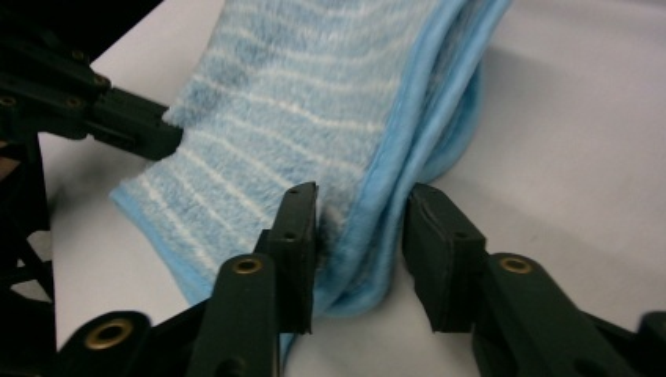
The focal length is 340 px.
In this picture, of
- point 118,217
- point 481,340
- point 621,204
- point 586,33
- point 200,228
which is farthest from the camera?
point 118,217

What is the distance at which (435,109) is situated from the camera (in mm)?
94

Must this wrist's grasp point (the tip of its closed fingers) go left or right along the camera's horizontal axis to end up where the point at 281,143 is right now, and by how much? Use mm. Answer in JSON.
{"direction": "left", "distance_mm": 32}

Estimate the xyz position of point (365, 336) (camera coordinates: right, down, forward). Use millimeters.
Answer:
(10, 46, 106)

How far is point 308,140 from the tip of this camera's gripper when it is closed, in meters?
0.046

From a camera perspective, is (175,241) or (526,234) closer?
(526,234)

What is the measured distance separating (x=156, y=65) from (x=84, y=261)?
6.45 inches

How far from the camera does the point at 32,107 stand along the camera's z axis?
0.147 m

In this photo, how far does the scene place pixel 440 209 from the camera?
79 millimetres

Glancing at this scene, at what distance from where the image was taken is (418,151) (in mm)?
90

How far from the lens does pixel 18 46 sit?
0.539 ft

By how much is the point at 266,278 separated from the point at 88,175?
233mm

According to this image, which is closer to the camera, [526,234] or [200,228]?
[526,234]

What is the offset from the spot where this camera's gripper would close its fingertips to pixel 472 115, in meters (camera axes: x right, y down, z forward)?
(0.043, -0.033, 0.014)

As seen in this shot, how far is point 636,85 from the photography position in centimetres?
10.8

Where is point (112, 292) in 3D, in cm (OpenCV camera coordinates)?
(-10.8, 5.1, 16.6)

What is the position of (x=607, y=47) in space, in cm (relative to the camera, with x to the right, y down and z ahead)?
(9.6, -4.9, 11.8)

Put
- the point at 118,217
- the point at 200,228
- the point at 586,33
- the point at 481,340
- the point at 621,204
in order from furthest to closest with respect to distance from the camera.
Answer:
the point at 118,217
the point at 200,228
the point at 586,33
the point at 621,204
the point at 481,340

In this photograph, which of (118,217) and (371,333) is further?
(118,217)

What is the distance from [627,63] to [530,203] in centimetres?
6.0

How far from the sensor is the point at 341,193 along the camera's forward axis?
0.104m

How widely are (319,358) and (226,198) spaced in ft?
0.272

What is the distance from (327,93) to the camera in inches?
5.84

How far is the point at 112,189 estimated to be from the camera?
0.211 m

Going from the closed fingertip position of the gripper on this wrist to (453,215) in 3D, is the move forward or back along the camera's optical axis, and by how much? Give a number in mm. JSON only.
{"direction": "back", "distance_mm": 36}

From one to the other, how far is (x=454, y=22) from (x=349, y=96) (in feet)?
0.154
